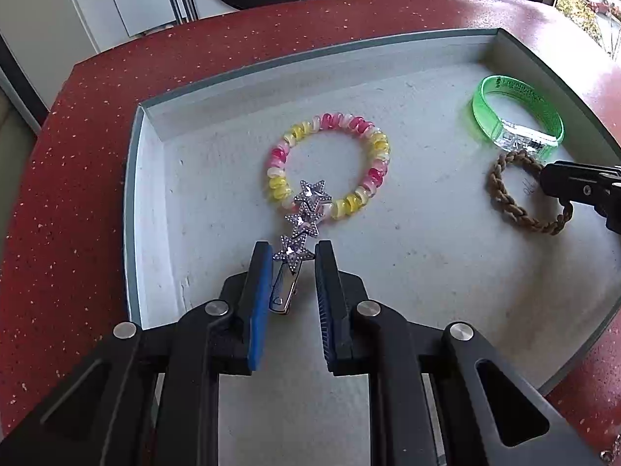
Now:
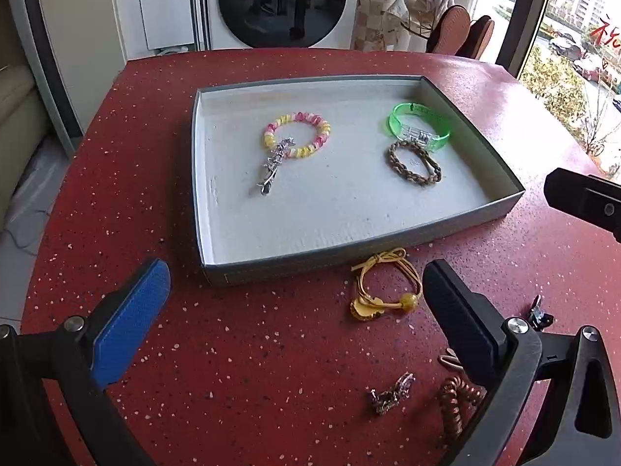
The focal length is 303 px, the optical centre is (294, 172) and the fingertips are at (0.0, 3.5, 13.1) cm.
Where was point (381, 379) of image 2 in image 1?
out of view
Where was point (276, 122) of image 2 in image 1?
[285, 142]
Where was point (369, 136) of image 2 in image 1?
[450, 144]
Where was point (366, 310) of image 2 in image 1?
out of view
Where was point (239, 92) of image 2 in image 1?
[214, 93]
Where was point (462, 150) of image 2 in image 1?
[577, 150]
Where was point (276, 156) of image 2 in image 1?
[297, 230]
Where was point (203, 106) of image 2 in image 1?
[155, 127]
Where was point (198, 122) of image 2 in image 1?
[144, 164]
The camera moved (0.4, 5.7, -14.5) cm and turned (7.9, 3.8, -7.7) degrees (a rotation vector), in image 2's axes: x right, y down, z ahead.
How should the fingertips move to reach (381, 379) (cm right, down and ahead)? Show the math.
Match in image 1: out of view, so can't triangulate
Depth ~ 15.8 cm
Right of the camera ~ 5.7 cm
Down from the camera ~ 13.4 cm
Offset = (right, down, depth) - fingertips = (5.7, 13.4, 15.8) - (0.0, 3.5, 13.1) = (5.7, 9.9, 2.7) cm
Is that point where the fingertips would close? no
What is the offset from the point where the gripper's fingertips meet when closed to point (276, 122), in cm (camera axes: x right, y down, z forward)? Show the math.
Match in image 1: (285, 142)
Lens distortion: small
Corrected for the turn = (285, 142) rotated by (-7.9, -3.8, 7.7) degrees = (266, 181)
Parallax in y = 181 - 122 = 59 px
Pixels from centre = 181 - 172 = 9 px
Depth = (focal length * move down - pixels from centre * move ahead) / parallax = (303 * 5.7 - 9 * (-14.5)) / 59 = (1727.1 - (-130.5)) / 59 = 1857.6 / 59 = 31.5 cm
Right of the camera = (x - centre x) * depth / focal length = (276 - 294) * 31.5 / 303 = -1.9 cm
Down from the camera = (y - centre y) * depth / focal length = (122 - 172) * 31.5 / 303 = -5.2 cm
Offset = (right, down, depth) - fingertips = (-1.9, -5.2, 31.5) - (0.0, 3.5, 13.1) = (-1.9, -8.7, 18.4) cm
Is that point where the fingertips would close? no
